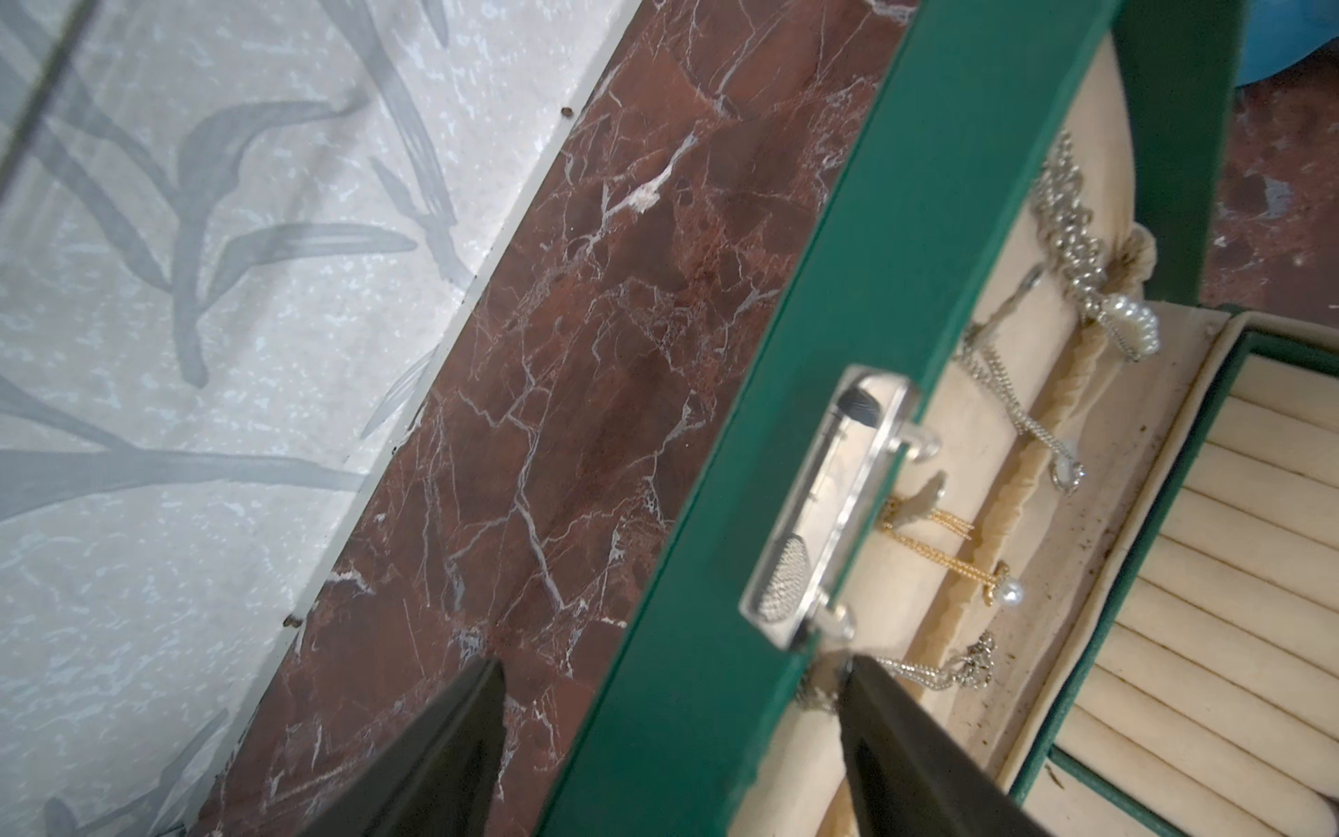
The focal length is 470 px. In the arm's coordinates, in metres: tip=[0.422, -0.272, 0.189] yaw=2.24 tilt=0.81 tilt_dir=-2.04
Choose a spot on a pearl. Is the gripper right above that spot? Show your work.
Pearl: pixel (1006, 588)
Where the gripper would land: (667, 681)
Error right in the picture ≈ 0.080 m
Error up in the picture ≈ 0.011 m
Picture right, in the arm's axes = (cos(yaw), sin(yaw)) = (cos(2.24), sin(2.24)) = (-0.620, 0.784)
Picture up, in the arm's axes = (-sin(yaw), cos(yaw)) = (-0.784, -0.620)
Move = error right × picture right + error up × picture up = 0.080 × (-0.620, 0.784) + 0.011 × (-0.784, -0.620) = (-0.058, 0.056) m
Target = tip + move = (0.422, -0.272) + (-0.058, 0.056) = (0.364, -0.216) m
Length of the move = √((-0.058)² + 0.056²) = 0.081 m
Lined up (within 0.02 m)? 0.081 ≥ 0.02, so no
